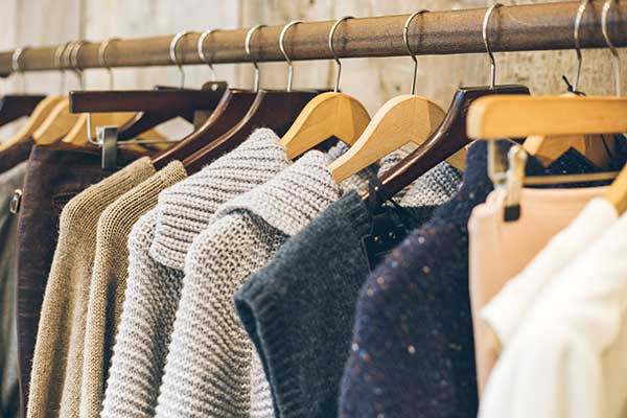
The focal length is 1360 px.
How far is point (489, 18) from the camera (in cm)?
162.9
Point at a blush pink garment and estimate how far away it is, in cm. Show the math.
Location: (512, 250)
Endpoints: (479, 390), (546, 189)
Size in pixels = √((546 − 479)² + (390 − 189)²) = 212 px
Real size ≈ 21.0 cm
Distance = focal length × real size ÷ size in pixels = 1360 × 21.0 ÷ 212 = 134.7 cm
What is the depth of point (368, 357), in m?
1.326
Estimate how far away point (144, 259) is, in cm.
167.8
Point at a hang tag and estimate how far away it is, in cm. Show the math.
Location: (382, 236)
Endpoints: (368, 268), (394, 212)
Size in pixels = √((394 − 368)² + (268 − 212)²) = 62 px
Real size ≈ 7.6 cm
Distance = focal length × real size ÷ size in pixels = 1360 × 7.6 ÷ 62 = 166.7 cm
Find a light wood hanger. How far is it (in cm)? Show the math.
Location: (392, 125)
Endpoints: (338, 182), (425, 10)
Size in pixels = √((425 − 338)² + (182 − 10)²) = 193 px
Real size ≈ 24.7 cm
Distance = focal length × real size ÷ size in pixels = 1360 × 24.7 ÷ 193 = 174.1 cm
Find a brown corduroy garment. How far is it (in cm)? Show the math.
Location: (43, 231)
Endpoints: (22, 411), (68, 145)
Size in pixels = √((68 − 22)² + (411 − 145)²) = 270 px
Real size ≈ 38.5 cm
Distance = focal length × real size ÷ size in pixels = 1360 × 38.5 ÷ 270 = 193.9 cm
